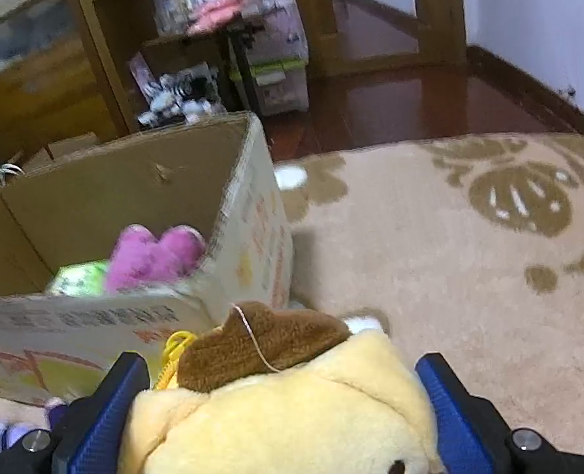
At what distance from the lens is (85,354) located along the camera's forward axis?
0.538 feet

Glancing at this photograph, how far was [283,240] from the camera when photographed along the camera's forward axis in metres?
0.26

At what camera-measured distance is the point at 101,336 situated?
0.498 ft

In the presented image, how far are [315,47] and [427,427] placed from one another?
1898mm

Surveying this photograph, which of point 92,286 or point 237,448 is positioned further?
point 92,286

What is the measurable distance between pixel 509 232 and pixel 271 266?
0.17 meters

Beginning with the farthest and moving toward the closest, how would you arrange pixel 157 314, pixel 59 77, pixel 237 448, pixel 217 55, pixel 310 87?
pixel 310 87 → pixel 217 55 → pixel 59 77 → pixel 157 314 → pixel 237 448

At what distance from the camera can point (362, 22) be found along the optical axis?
1825 millimetres

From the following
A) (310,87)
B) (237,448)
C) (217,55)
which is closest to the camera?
(237,448)

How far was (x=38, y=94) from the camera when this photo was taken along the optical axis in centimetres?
121.7

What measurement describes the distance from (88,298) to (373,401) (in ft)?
0.36

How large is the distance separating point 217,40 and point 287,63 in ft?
0.91

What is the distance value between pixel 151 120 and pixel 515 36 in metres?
1.50

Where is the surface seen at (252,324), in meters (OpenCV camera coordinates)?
(-0.010, 0.022, 0.099)

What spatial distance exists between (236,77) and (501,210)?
1340mm

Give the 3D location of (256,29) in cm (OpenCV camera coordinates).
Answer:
(-10.2, -62.2, 108.8)

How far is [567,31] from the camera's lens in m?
1.03

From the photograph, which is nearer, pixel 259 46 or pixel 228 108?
pixel 259 46

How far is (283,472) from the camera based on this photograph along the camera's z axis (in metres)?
0.07

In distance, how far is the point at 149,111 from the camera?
1.27 metres

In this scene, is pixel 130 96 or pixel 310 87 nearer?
pixel 130 96

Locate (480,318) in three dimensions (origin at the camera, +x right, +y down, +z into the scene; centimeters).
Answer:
(11.1, 4.7, 21.5)

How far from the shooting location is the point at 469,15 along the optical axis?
165.0cm
